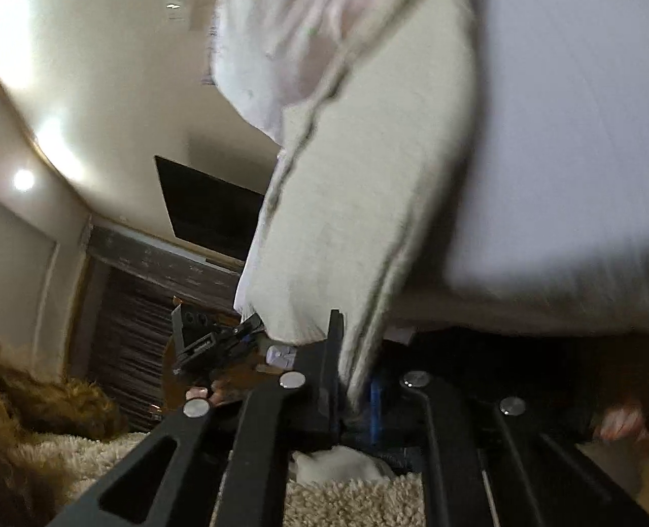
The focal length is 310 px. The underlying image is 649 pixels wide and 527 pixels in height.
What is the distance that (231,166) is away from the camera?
1380mm

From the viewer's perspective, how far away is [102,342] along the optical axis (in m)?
3.89

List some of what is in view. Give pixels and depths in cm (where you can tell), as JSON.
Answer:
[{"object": "shaggy beige rug", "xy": [355, 511]}, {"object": "dark screen", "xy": [208, 212], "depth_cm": 151.1}]

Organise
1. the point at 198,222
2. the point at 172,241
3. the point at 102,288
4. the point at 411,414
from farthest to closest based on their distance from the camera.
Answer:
the point at 102,288
the point at 172,241
the point at 198,222
the point at 411,414

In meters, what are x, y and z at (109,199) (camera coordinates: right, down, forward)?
(-1.941, -0.532, 2.277)

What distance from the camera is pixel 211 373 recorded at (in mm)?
393

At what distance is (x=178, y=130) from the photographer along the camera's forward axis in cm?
115.1

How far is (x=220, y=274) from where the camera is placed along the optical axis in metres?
3.38

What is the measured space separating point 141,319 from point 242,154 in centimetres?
381.5

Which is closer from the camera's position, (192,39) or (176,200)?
(192,39)

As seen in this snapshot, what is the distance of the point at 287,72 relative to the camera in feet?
1.73

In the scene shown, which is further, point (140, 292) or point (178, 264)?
point (140, 292)

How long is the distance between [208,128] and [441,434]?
1295mm

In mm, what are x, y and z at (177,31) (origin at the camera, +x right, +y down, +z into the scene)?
(-442, -648, 636)

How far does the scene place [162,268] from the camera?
10.662 feet

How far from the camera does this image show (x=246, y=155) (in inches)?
49.80

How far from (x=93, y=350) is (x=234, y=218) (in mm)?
4348

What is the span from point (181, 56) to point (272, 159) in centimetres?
60.9
